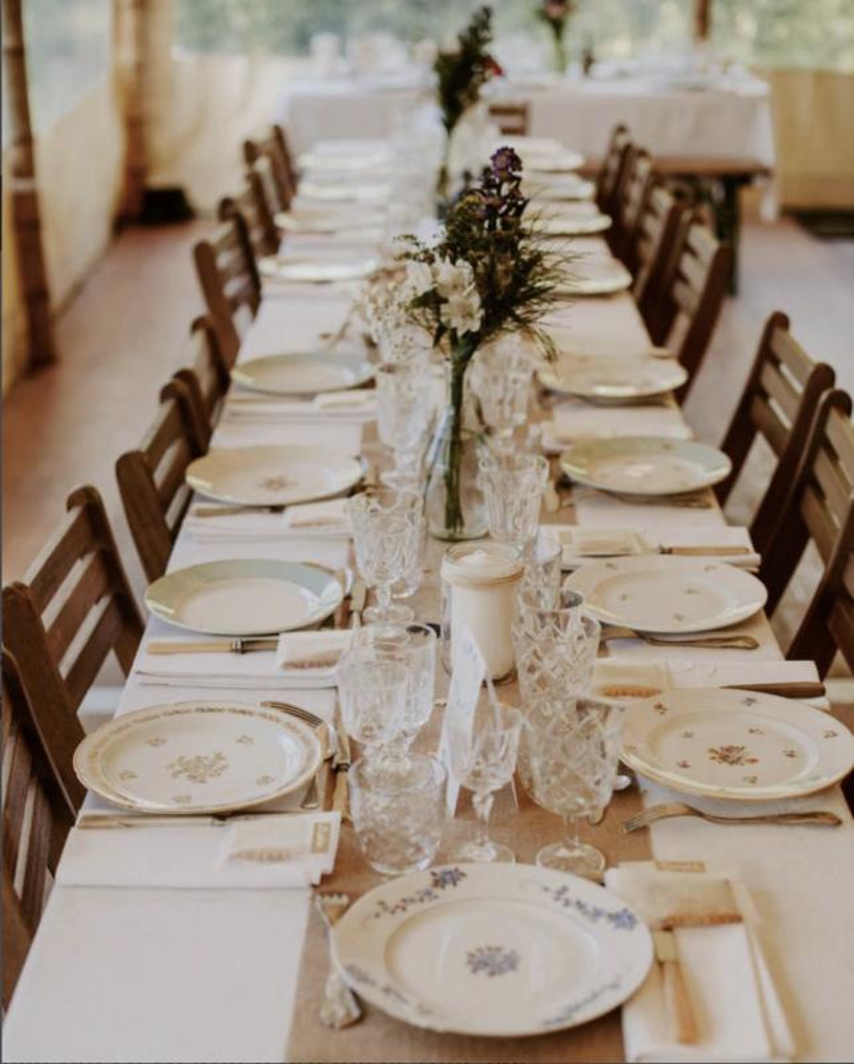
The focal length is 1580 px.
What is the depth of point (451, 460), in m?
2.426
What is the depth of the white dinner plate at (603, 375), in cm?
327.5
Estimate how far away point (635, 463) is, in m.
2.768
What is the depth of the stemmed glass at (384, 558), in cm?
214.8
